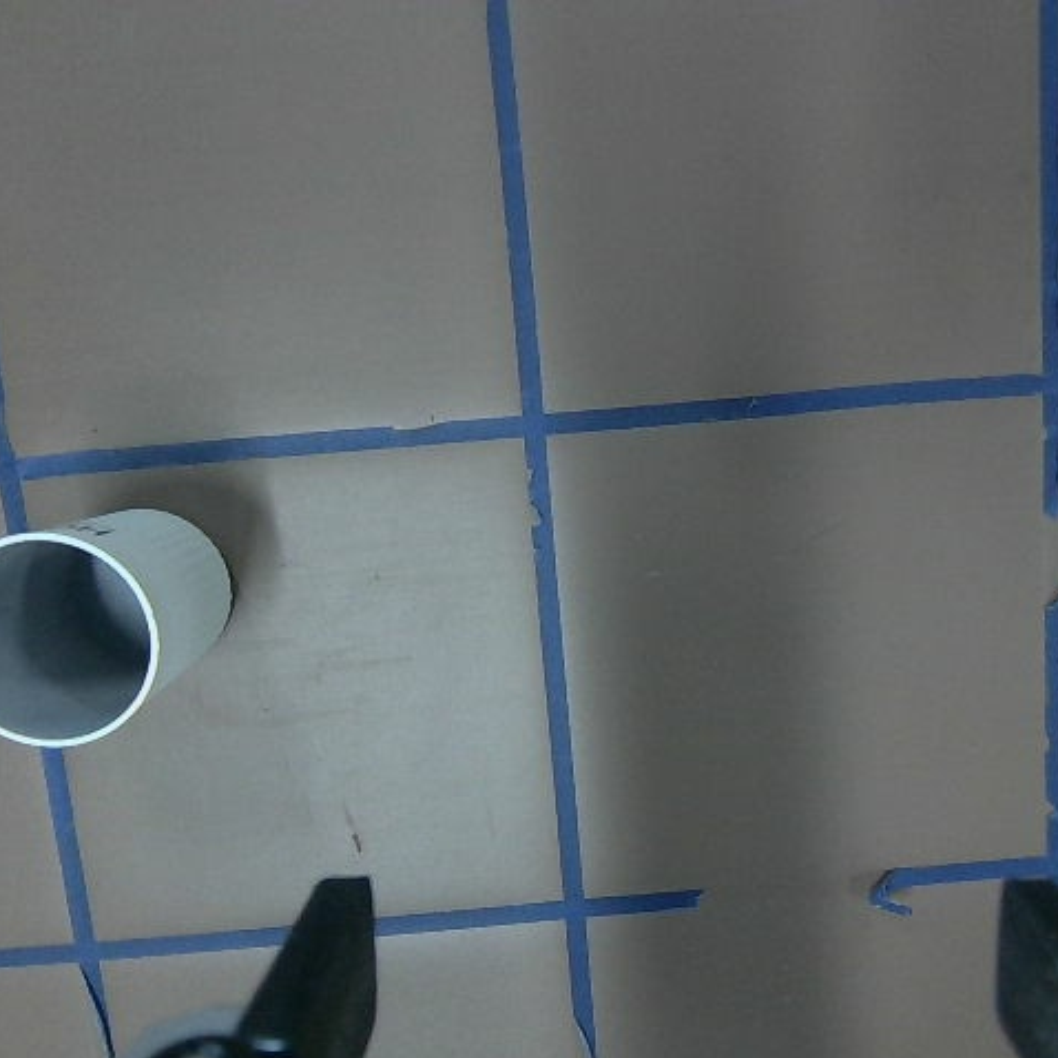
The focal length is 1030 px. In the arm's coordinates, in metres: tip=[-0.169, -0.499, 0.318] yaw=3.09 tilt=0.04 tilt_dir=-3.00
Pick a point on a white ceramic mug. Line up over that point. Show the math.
White ceramic mug: at (65, 625)
Where the gripper would land: (606, 586)
Error right in the picture ≈ -0.243 m
Error up in the picture ≈ -0.009 m
Picture right, in the arm's axes = (cos(yaw), sin(yaw)) = (cos(3.09), sin(3.09)) = (-0.999, 0.052)
Picture up, in the arm's axes = (-sin(yaw), cos(yaw)) = (-0.052, -0.999)
Move = error right * picture right + error up * picture up = -0.243 * (-0.999, 0.052) + (-0.009) * (-0.052, -0.999) = (0.243, -0.004) m
New position = tip + move = (-0.169, -0.499) + (0.243, -0.004) = (0.074, -0.503) m
Distance to move = sqrt(0.243^2 + (-0.004)^2) = 0.243 m
Lined up before the move (within 0.02 m)? 0.243 >= 0.02, so no
